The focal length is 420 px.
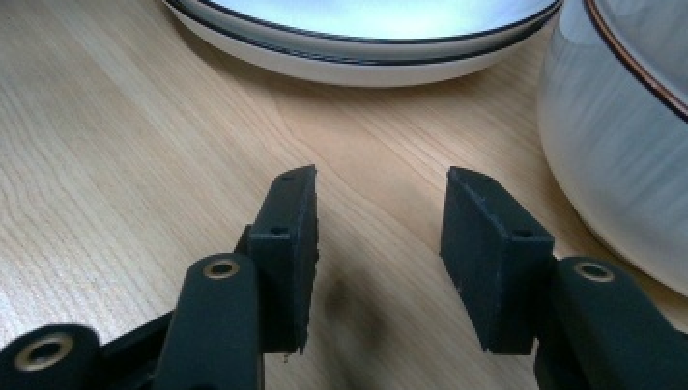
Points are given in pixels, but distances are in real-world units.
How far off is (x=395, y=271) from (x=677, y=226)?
0.216ft

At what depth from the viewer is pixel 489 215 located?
0.254 ft

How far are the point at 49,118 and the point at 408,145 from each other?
126mm

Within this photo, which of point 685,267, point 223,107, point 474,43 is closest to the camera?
point 685,267

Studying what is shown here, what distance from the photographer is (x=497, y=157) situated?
0.493ft

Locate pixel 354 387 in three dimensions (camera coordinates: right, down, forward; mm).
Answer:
(3, 47, 103)

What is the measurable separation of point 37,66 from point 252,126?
89 millimetres

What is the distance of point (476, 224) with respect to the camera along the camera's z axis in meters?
0.08

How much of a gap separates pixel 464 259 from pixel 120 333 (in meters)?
0.09

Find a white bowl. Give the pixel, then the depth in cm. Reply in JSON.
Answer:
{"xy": [665, 116], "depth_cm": 7.6}

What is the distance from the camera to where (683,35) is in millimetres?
71

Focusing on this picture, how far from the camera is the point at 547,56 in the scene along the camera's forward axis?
117mm

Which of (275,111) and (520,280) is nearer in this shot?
(520,280)

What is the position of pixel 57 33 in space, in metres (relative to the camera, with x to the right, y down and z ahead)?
(-0.120, -0.067, 0.170)

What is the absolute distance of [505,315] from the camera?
75 mm

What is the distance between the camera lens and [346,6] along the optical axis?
0.18 metres

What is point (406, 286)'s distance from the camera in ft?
0.39

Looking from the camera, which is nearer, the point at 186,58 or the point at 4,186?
the point at 4,186
